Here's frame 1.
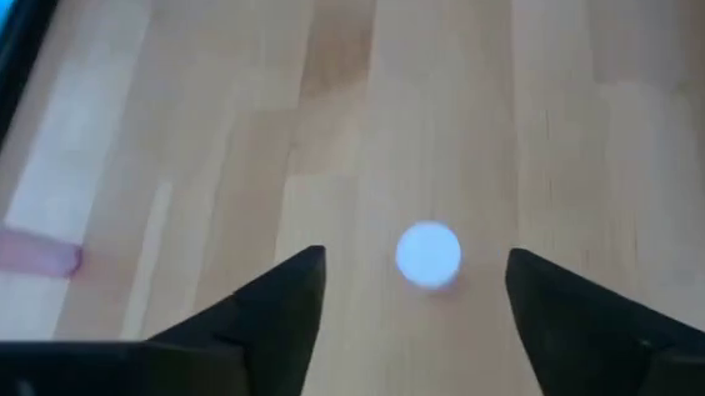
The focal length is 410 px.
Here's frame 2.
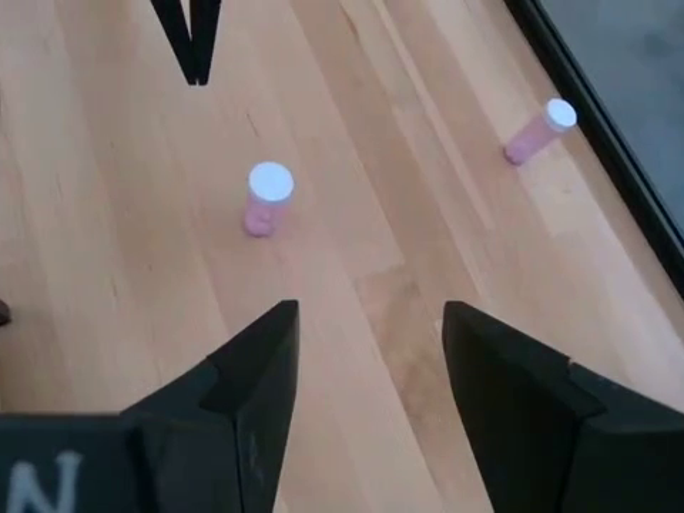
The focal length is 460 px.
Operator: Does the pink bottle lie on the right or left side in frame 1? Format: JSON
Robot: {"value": "left"}
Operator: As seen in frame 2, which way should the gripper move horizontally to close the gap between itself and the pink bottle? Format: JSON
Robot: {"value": "right"}
